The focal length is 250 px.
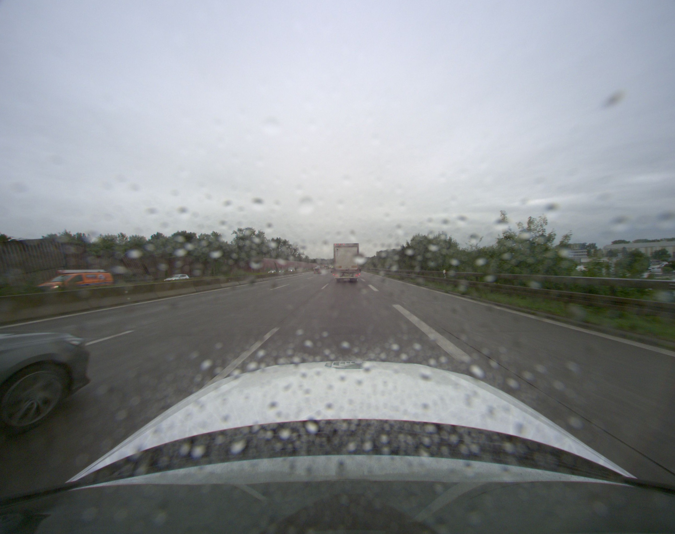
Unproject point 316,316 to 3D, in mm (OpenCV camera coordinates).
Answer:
(-813, 1565, 7797)

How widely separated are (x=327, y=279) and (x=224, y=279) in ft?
30.3

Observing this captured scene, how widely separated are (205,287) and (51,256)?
75.9 feet

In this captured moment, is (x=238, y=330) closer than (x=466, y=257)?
Yes

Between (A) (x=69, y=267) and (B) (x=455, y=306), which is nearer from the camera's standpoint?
(B) (x=455, y=306)

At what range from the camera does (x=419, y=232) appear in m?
44.8

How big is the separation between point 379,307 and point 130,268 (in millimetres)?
42197

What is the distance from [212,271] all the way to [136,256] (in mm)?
21512

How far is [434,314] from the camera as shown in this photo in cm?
794

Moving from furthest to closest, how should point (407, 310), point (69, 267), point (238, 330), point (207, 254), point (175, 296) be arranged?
point (207, 254) > point (69, 267) > point (175, 296) > point (407, 310) > point (238, 330)

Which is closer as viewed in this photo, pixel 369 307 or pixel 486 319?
pixel 486 319

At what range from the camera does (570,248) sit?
60.4 ft

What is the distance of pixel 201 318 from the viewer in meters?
7.79

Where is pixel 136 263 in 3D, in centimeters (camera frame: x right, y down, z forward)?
(-3092, -28, 3792)

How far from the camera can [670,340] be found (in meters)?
4.70

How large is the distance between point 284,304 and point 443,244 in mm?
31536

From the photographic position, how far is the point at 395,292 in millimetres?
14511

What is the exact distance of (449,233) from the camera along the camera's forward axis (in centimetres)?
3731

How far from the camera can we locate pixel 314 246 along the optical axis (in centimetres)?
2463

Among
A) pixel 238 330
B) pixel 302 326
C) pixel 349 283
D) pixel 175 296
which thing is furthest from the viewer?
pixel 349 283

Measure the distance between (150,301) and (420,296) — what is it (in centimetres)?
1330

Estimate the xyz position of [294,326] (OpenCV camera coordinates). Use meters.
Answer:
(-1.24, 1.57, 6.60)

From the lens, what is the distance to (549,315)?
7.43 metres
